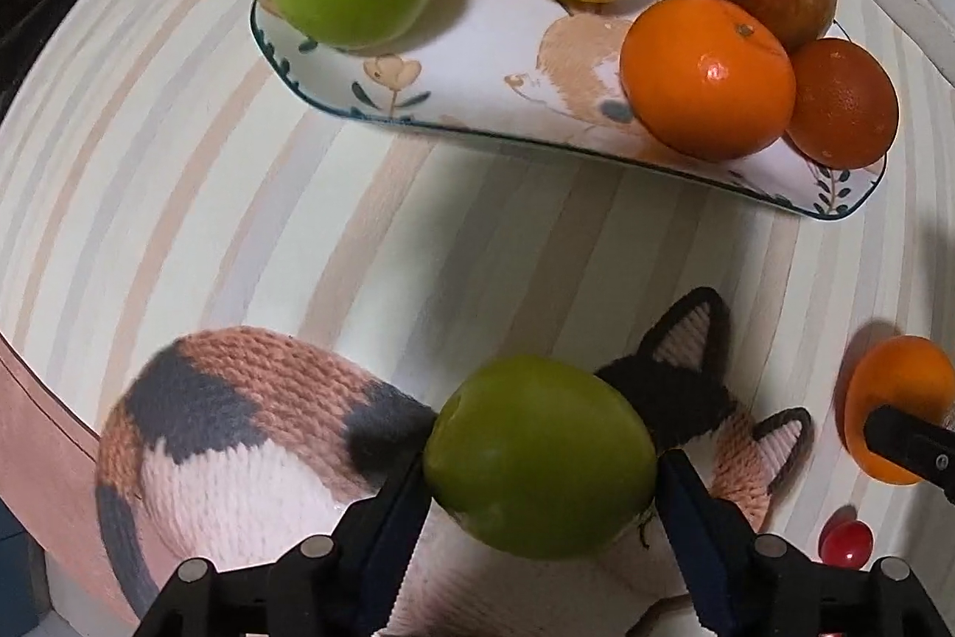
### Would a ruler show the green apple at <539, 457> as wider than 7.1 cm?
no

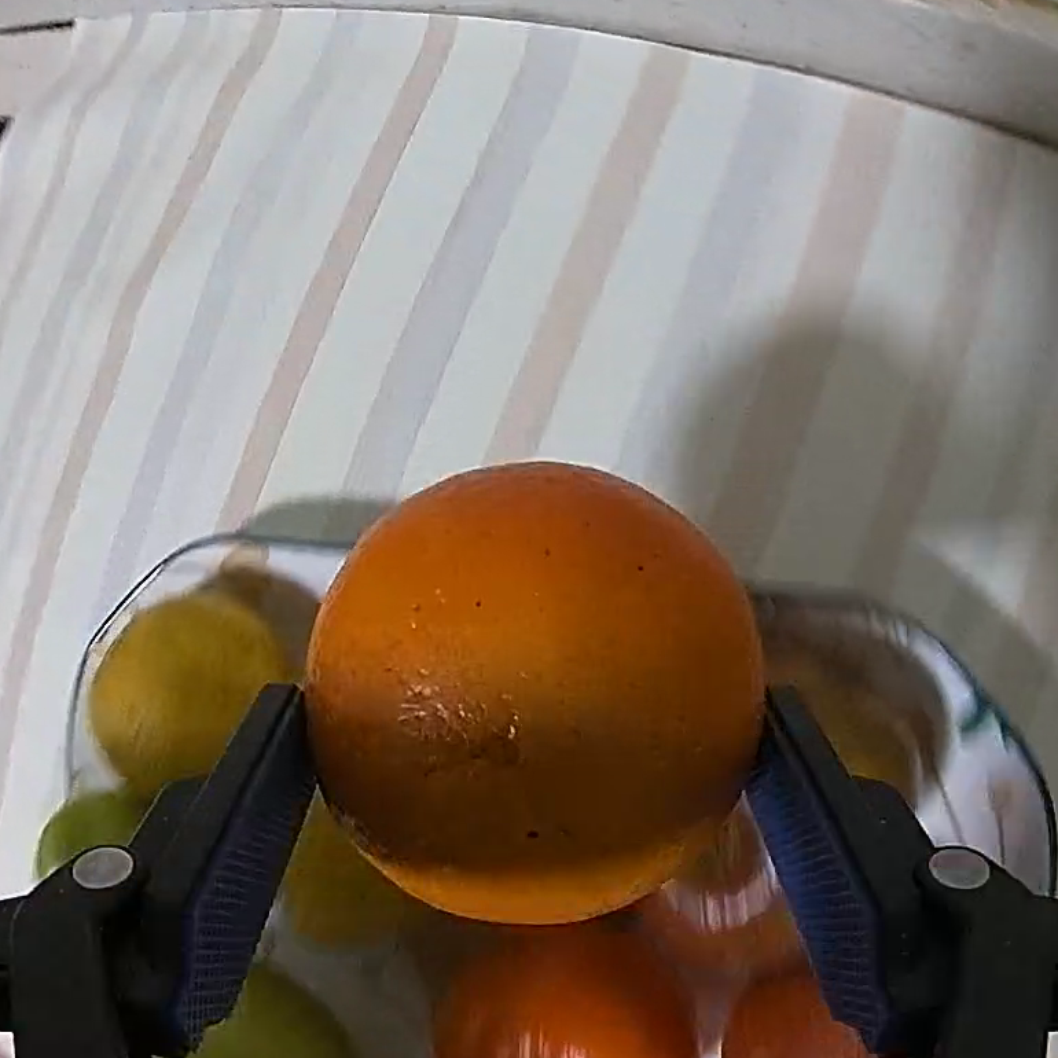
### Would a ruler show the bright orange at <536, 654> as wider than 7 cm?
no

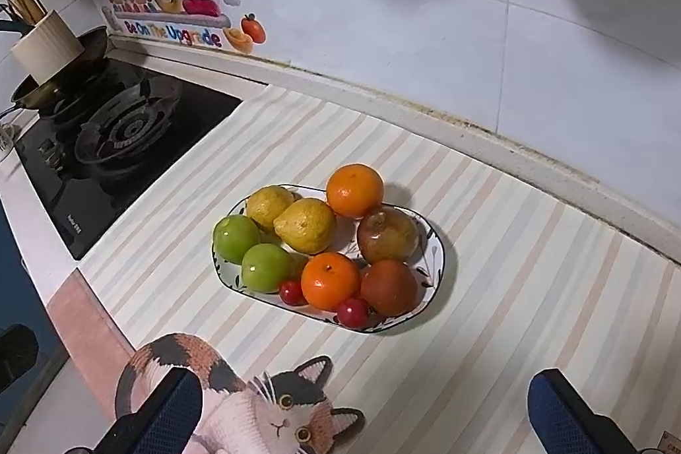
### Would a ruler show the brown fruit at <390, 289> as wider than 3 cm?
yes

